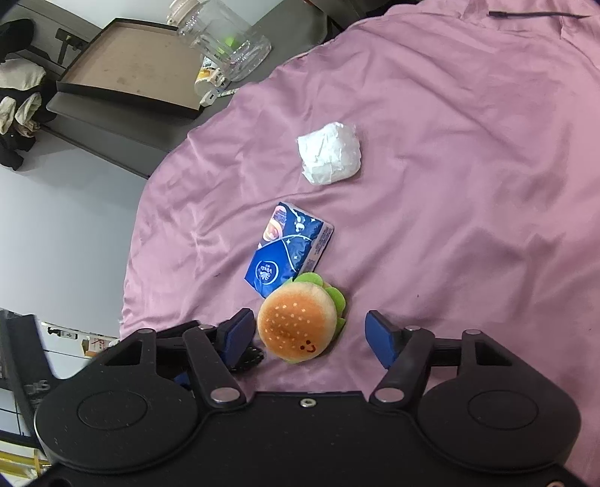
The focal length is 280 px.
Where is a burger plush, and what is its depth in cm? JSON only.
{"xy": [296, 322], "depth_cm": 16.1}
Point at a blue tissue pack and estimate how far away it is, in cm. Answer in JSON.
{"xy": [287, 249], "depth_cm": 20.3}
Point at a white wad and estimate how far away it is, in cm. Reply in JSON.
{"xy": [330, 152], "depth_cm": 19.1}
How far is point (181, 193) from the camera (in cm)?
38.9
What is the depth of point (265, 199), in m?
0.263
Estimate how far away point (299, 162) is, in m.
0.248
